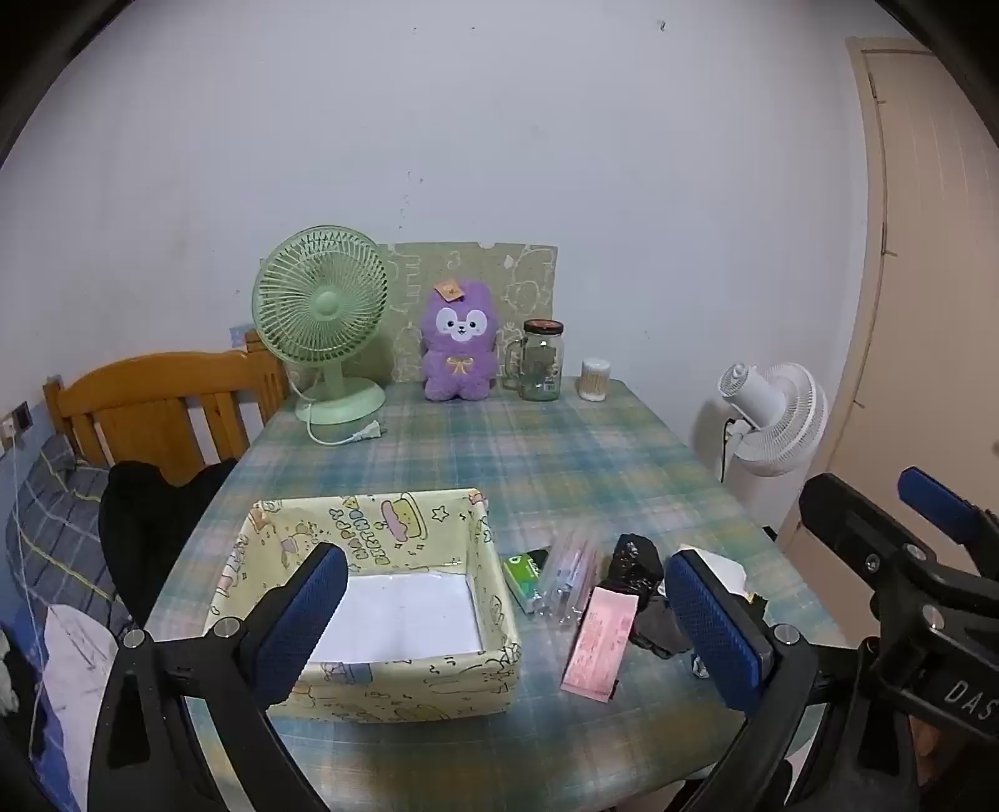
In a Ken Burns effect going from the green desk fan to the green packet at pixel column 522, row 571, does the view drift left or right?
Right.
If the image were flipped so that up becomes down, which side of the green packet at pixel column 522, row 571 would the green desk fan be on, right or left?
Left.
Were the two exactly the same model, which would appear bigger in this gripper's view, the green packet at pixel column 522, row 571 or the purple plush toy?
The green packet.
